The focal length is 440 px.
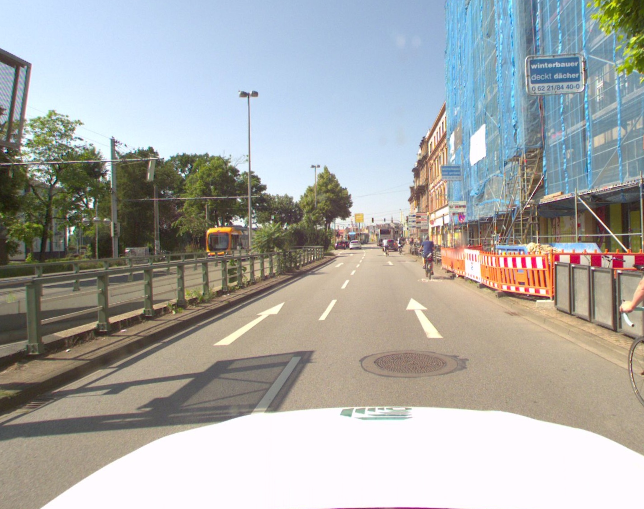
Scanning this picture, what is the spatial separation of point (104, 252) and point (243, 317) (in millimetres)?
39349

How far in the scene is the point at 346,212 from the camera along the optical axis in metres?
74.2

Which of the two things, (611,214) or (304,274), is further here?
(304,274)

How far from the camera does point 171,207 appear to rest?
5651cm

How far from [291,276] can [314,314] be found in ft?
36.3

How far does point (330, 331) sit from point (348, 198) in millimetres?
65803

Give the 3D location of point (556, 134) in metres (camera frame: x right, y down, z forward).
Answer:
(7.81, -3.90, 13.70)

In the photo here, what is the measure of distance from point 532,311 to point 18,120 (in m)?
9.12

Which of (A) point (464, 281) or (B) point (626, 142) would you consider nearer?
(B) point (626, 142)

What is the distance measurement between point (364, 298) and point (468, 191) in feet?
60.8

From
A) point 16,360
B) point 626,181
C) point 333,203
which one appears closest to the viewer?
point 16,360

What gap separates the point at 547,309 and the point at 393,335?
144 inches

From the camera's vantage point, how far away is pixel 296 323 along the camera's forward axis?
28.3ft

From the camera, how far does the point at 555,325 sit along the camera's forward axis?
739 centimetres

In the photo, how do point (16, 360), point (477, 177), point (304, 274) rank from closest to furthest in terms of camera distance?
point (16, 360), point (304, 274), point (477, 177)

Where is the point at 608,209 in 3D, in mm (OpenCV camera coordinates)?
(10135, -1557, 14474)

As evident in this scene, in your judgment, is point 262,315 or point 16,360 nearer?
point 16,360

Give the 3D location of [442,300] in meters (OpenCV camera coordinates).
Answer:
(3.22, 1.19, 11.33)

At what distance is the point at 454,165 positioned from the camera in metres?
33.1

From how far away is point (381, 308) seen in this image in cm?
1016

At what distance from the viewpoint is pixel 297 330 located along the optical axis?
315 inches

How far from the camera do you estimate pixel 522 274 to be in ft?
32.5

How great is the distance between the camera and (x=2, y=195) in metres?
28.0
